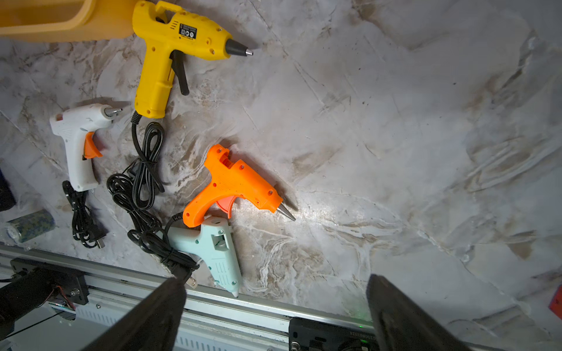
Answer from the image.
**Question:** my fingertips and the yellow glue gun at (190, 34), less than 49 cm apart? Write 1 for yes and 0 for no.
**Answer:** 1

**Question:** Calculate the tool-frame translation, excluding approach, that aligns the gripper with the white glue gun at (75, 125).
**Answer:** 27.7 cm to the left; 2.4 cm up

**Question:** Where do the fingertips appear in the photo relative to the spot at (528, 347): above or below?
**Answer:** above

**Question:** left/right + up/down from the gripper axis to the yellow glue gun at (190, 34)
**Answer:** 8.8 cm to the left; 11.6 cm up

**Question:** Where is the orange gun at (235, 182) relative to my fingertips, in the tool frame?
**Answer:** 5.0 cm to the left; 2.1 cm down; 13.8 cm forward

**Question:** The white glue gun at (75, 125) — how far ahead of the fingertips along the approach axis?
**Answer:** 20.2 cm

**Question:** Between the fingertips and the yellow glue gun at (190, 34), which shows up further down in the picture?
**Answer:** the fingertips

